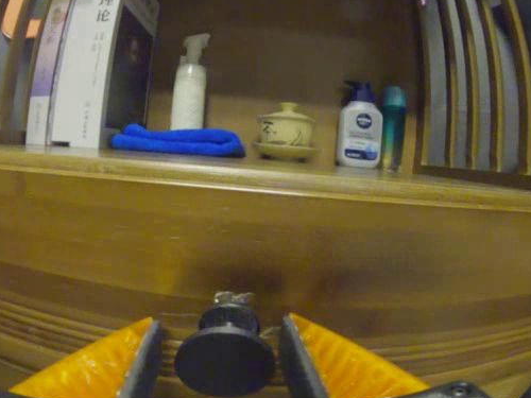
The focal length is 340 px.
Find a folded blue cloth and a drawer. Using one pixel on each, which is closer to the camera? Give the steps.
Folded blue cloth: at (178, 142), depth ≈ 34.8 cm
Drawer: at (235, 262), depth ≈ 14.2 cm
Comparison: 14.2 < 34.8
Answer: drawer
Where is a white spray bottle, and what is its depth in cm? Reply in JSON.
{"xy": [190, 86], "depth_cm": 44.7}
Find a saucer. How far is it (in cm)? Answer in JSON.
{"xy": [284, 151], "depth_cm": 41.5}
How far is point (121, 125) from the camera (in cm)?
40.6
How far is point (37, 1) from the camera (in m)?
0.331
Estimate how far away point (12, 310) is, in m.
0.153
